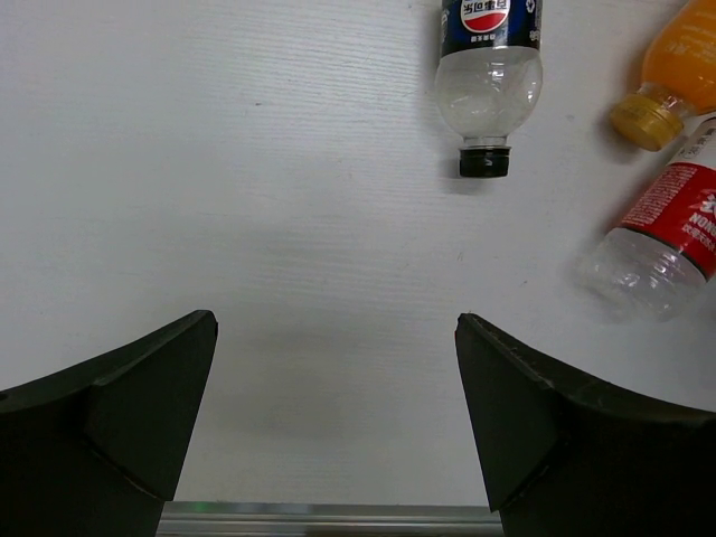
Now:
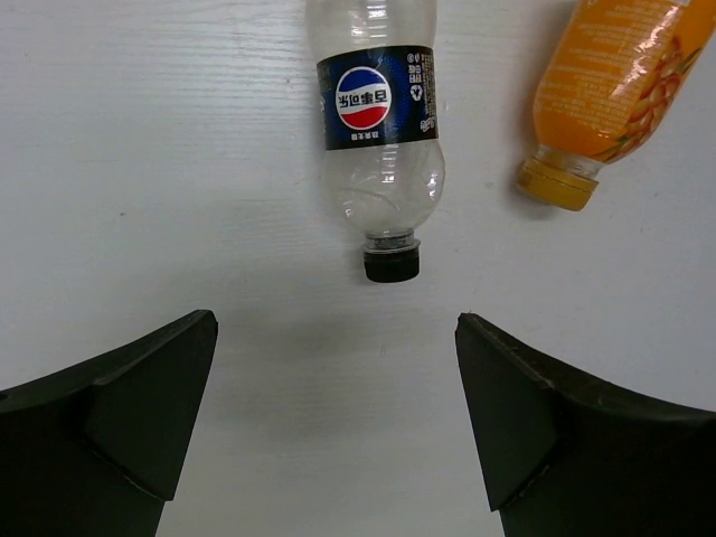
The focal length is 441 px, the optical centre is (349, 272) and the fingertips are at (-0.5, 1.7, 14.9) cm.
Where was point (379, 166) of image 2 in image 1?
[488, 69]
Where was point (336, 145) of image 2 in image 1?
[453, 49]
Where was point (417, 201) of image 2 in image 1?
[516, 104]
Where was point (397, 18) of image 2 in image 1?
out of view
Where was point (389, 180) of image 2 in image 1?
[496, 80]
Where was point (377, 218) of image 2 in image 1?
[477, 118]
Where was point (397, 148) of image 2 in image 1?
[508, 50]
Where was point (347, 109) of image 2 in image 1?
[470, 15]
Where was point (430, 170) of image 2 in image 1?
[530, 78]
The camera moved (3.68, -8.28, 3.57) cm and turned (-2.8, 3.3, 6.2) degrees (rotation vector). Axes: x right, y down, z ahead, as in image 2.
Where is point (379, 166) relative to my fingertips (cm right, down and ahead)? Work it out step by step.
In image 1: (488, 69)
Lens distortion: small
Corrected for the turn = (488, 69) rotated by (2.8, -3.3, -6.2) degrees = (440, 33)
Parallax in y = 33 - 166 = -133 px
Pixels from centre = 33 - 272 = -239 px
Depth = (focal length * move down - pixels from centre * move ahead) / parallax = (441 * (-8.28) - (-239) * 3.57) / (-133) = (-3651.48 - (-853.23)) / (-133) = -2798.25 / (-133) = 21.0 cm
Right of the camera = (x - centre x) * depth / focal length = (379 - 349) * 21.0 / 441 = 1.4 cm
Down from the camera = (y - centre y) * depth / focal length = (166 - 272) * 21.0 / 441 = -5.0 cm
Offset = (right, down, depth) - fingertips = (1.4, -5.0, 21.0) - (-0.5, 1.7, 14.9) = (1.9, -6.7, 6.1) cm
Is that point where the fingertips would close? no
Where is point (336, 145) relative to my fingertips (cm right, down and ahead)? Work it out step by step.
In image 1: (453, 49)
Lens distortion: small
Corrected for the turn = (453, 49) rotated by (2.8, -3.3, -6.2) degrees = (403, 15)
Parallax in y = 15 - 145 = -130 px
Pixels from centre = 15 - 272 = -257 px
Depth = (focal length * move down - pixels from centre * move ahead) / parallax = (441 * (-8.28) - (-257) * 3.57) / (-130) = (-3651.48 - (-917.49)) / (-130) = -2733.99 / (-130) = 21.0 cm
Right of the camera = (x - centre x) * depth / focal length = (336 - 349) * 21.0 / 441 = -0.6 cm
Down from the camera = (y - centre y) * depth / focal length = (145 - 272) * 21.0 / 441 = -6.0 cm
Offset = (right, down, depth) - fingertips = (-0.6, -6.0, 21.0) - (-0.5, 1.7, 14.9) = (-0.1, -7.7, 6.1) cm
Is that point where the fingertips would close? no
